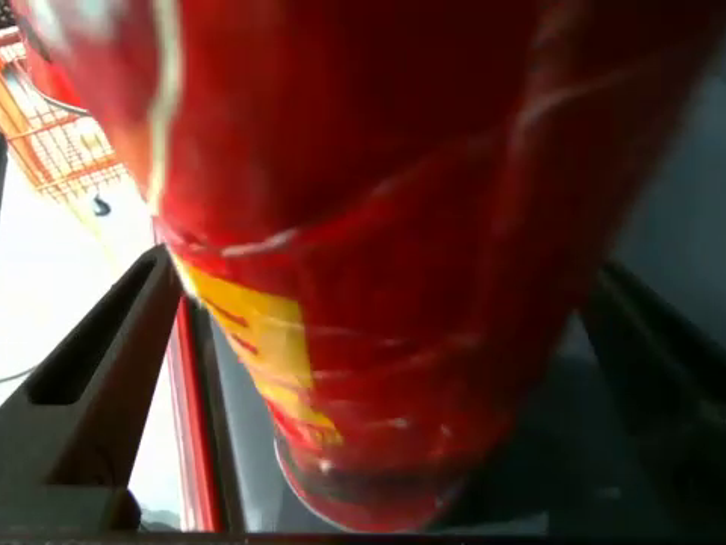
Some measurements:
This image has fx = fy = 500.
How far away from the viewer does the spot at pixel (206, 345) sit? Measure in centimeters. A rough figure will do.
20 cm
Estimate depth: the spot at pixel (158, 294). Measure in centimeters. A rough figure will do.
10 cm
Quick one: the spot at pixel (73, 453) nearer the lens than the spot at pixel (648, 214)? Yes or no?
Yes
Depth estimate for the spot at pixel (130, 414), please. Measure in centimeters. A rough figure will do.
9 cm
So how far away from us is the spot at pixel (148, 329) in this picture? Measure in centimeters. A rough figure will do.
10 cm
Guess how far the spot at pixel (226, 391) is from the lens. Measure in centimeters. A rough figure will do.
19 cm
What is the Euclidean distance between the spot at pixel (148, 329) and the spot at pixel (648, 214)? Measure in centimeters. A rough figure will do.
23 cm
